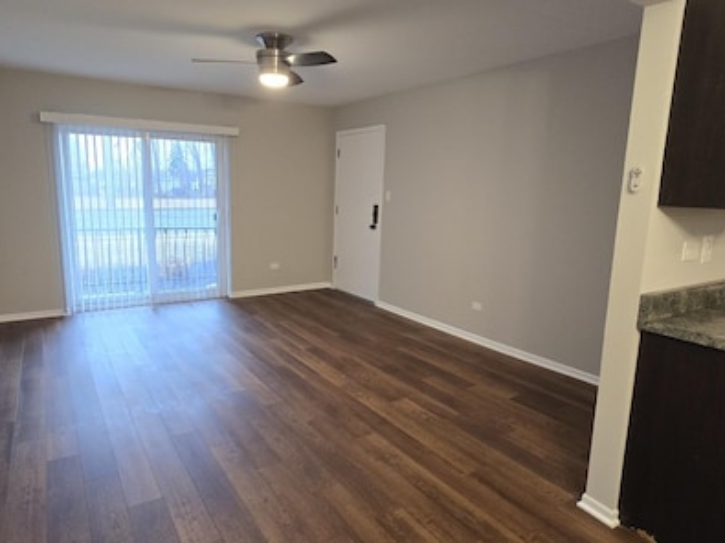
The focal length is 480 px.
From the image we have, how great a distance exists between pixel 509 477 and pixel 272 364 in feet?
6.22

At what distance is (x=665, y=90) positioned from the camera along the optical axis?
1.79 meters

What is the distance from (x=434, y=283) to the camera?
4724 mm

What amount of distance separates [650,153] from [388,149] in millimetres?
3470

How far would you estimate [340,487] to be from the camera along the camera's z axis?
7.11 ft

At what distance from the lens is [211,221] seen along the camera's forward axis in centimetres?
537

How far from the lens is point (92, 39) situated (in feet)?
10.5

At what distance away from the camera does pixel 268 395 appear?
10.00 feet

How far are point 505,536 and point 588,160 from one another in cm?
254

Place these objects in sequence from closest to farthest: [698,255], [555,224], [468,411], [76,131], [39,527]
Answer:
[39,527], [698,255], [468,411], [555,224], [76,131]

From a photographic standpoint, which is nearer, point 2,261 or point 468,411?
point 468,411

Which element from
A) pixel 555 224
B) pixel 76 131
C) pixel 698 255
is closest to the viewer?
pixel 698 255

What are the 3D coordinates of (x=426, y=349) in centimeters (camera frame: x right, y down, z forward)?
(53, 66, 408)

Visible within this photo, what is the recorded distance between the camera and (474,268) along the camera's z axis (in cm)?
429

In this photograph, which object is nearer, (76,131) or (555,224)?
(555,224)

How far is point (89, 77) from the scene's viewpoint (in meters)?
4.33

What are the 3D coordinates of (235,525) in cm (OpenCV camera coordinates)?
(-51, 102, 188)

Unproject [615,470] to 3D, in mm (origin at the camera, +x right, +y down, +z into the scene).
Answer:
(1028, 814, 2012)

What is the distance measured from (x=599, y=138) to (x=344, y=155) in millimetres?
3153

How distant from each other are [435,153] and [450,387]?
2.29 m

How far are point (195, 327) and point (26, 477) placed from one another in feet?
7.67

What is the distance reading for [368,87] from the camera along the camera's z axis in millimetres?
4711

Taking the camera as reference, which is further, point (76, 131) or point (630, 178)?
point (76, 131)
